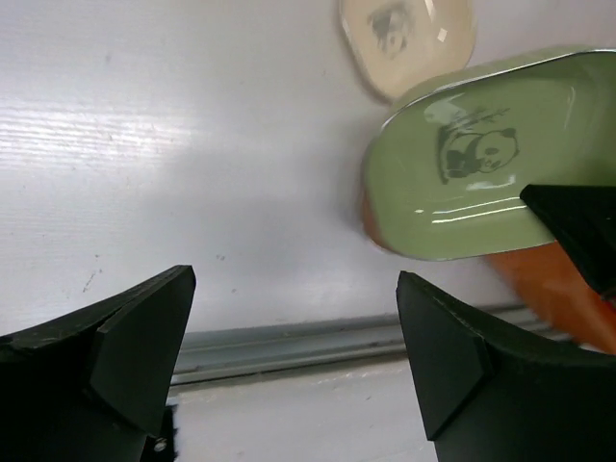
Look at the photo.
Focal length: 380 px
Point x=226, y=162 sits 38 centimeters from the camera.
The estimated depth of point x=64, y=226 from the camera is 35 centimeters.
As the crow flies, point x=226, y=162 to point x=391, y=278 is 24 centimeters.
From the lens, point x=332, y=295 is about 45 centimeters away.
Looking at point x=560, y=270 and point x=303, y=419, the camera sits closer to point x=560, y=270.
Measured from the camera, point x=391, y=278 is 47 centimeters away.
